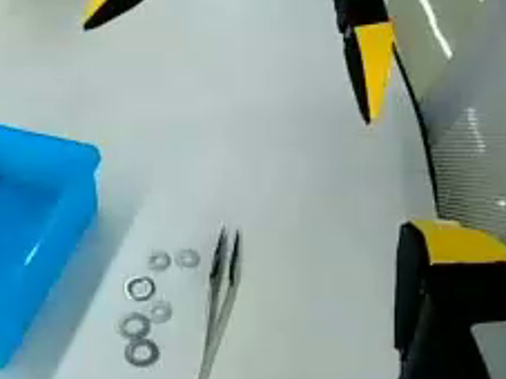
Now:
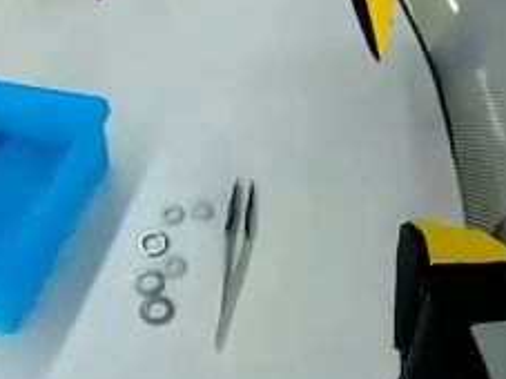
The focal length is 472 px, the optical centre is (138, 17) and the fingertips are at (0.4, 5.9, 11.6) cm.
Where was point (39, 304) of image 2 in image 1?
[26, 343]
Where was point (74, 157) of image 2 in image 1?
[65, 201]
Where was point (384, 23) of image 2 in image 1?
[378, 85]
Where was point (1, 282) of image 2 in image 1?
out of view
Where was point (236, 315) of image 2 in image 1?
[218, 359]
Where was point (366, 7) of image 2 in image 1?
[361, 68]
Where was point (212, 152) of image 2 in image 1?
[199, 202]
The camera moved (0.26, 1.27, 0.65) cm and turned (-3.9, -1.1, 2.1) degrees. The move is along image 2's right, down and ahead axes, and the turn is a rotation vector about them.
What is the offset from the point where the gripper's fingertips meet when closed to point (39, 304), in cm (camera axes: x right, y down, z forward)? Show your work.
Match in image 1: (26, 343)
Lens distortion: too large to triangulate
Depth ≈ 22.9 cm
Right of the camera ≈ -5.7 cm
Down from the camera ≈ 16.4 cm
Offset = (right, down, depth) − fingertips = (-5.7, 16.4, 22.9) − (0.4, 5.9, 11.6) = (-6.1, 10.5, 11.3) cm
Would the fingertips close on that exact spot? no
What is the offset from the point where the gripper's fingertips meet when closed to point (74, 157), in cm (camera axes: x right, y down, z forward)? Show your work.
Match in image 1: (65, 201)
Lens distortion: too large to triangulate
Depth ≈ 27.4 cm
Right of the camera ≈ -3.8 cm
Down from the camera ≈ 8.4 cm
Offset = (right, down, depth) − fingertips = (-3.8, 8.4, 27.4) − (0.4, 5.9, 11.6) = (-4.2, 2.5, 15.8) cm
Would the fingertips close on that exact spot? no
